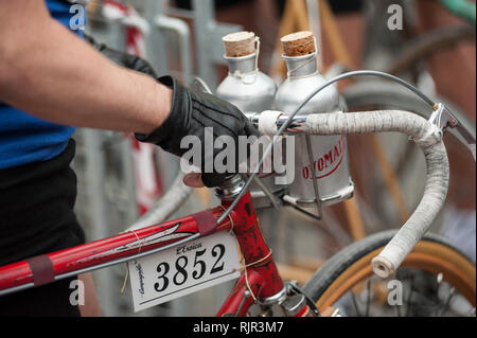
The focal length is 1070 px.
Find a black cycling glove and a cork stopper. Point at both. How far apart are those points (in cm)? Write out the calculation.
Black cycling glove: at (196, 125), depth: about 119.1 cm
Cork stopper: at (298, 43), depth: about 126.2 cm
Difference in the image plane: about 15.3 cm
Depth difference = 126.2 - 119.1 = 7.1 cm
Straight-line distance = sqrt(difference in the image plane^2 + depth difference^2) = sqrt(15.3^2 + 7.1^2) = 16.9 cm
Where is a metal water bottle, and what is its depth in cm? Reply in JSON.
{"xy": [313, 148], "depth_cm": 130.1}
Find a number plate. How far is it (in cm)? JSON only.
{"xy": [183, 269], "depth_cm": 129.6}
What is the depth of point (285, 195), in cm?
136.2
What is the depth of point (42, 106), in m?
1.101
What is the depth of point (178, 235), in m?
1.266
